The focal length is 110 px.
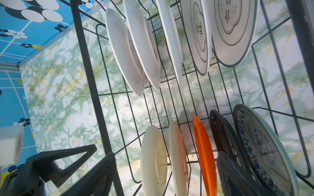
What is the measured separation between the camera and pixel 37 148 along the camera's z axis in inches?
20.78

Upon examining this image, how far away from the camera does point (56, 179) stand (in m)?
0.192

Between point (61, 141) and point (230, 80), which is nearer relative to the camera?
point (230, 80)

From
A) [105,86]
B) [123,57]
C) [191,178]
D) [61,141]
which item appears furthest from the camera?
[61,141]

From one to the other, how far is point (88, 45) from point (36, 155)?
35.1 cm

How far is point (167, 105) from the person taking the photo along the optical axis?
319 millimetres

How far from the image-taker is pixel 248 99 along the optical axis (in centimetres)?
25.9

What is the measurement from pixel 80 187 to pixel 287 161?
0.635 ft

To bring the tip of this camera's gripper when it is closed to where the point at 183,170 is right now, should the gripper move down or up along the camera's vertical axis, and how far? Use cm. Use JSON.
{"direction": "down", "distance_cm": 6.6}

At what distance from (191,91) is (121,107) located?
23.3cm

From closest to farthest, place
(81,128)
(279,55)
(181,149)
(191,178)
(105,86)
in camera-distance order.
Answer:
1. (181,149)
2. (279,55)
3. (191,178)
4. (105,86)
5. (81,128)

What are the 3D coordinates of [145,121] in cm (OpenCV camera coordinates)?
(-5.7, 7.4, 34.4)

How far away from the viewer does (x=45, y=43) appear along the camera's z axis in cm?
47.7

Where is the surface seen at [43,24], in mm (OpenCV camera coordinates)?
(-466, -259, 425)

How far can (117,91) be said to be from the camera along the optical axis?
372mm

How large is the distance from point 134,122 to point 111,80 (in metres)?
0.157

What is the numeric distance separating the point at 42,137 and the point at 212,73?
760mm

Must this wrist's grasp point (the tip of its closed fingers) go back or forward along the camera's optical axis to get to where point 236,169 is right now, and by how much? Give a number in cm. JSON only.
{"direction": "back", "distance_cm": 2.5}

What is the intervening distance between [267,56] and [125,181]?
529mm

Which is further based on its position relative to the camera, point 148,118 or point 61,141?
point 61,141

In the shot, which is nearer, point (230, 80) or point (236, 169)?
point (236, 169)

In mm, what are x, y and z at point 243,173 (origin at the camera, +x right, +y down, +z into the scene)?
(49, 44, 67)

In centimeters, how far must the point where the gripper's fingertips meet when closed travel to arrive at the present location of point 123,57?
14.6

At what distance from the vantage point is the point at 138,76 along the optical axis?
21.0cm

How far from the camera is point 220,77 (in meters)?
0.275

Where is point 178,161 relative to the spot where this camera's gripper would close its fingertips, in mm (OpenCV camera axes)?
(24, 51, 88)

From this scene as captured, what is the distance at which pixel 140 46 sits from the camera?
15.9 cm
